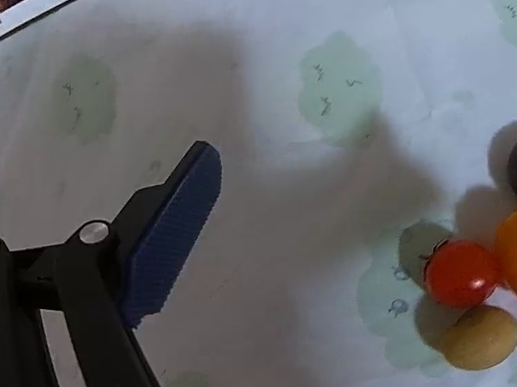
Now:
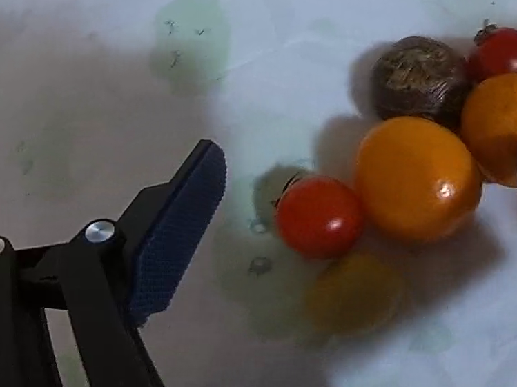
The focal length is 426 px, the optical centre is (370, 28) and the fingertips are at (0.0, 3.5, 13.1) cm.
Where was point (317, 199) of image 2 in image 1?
[465, 260]
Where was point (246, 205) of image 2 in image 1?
[391, 254]
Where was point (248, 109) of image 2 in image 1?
[398, 168]
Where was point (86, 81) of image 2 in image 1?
[230, 112]
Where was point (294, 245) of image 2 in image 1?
[439, 296]
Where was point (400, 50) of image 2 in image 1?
out of view
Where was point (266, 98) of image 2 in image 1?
[415, 160]
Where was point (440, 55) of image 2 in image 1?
out of view
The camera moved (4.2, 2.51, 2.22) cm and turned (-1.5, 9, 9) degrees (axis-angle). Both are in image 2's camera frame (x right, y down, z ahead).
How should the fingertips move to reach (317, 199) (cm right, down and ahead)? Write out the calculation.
Same point in image 1: (465, 260)
Lens distortion: too large to triangulate
Estimated depth ≈ 11.7 cm
Right of the camera ≈ -1.5 cm
Down from the camera ≈ 5.0 cm
Offset = (right, down, depth) − fingertips = (-1.5, 5.0, 11.7) − (0.0, 3.5, 13.1) = (-1.5, 1.5, -1.4) cm
Would closing now pinch that exact spot? maybe
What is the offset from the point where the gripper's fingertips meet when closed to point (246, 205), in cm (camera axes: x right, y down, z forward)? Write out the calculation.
Same point in image 1: (391, 254)
Lens distortion: too large to triangulate
Estimated depth ≈ 13.7 cm
Right of the camera ≈ -4.4 cm
Down from the camera ≈ 6.3 cm
Offset = (right, down, depth) − fingertips = (-4.4, 6.3, 13.7) − (0.0, 3.5, 13.1) = (-4.4, 2.8, 0.6) cm
Would closing now pinch that exact spot? no
